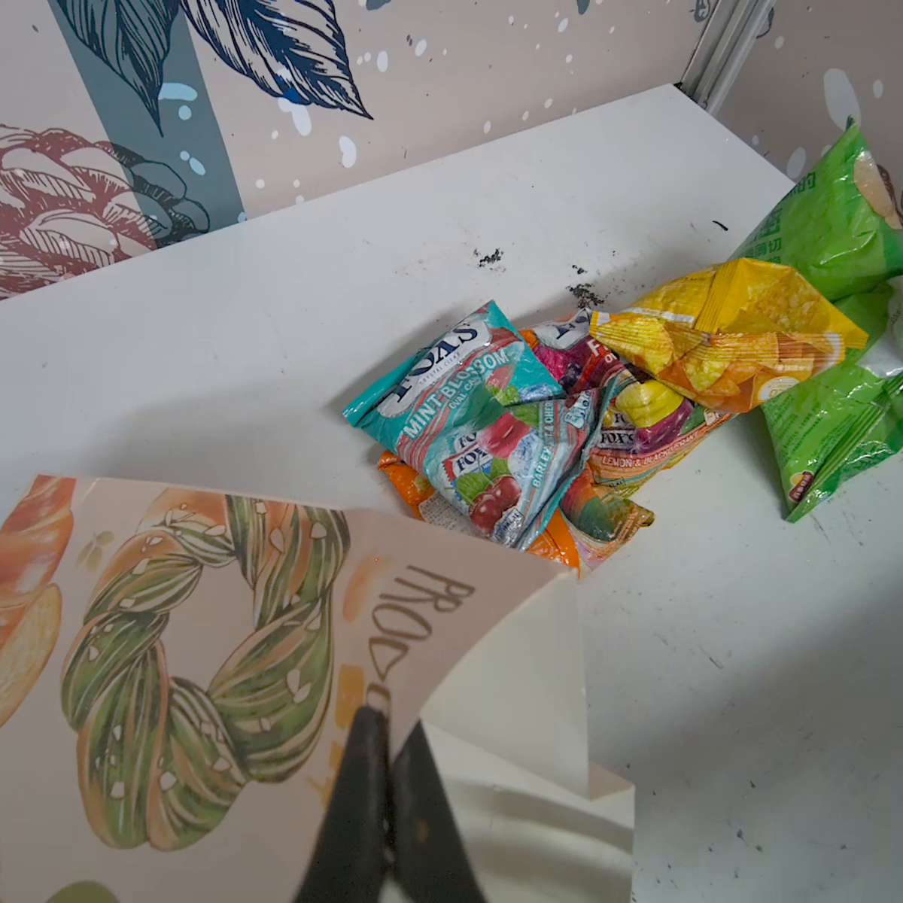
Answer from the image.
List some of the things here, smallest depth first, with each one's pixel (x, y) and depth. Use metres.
- yellow snack bag: [734, 336]; 0.287 m
- orange candy bag: [560, 542]; 0.298 m
- teal candy bag: [474, 411]; 0.319 m

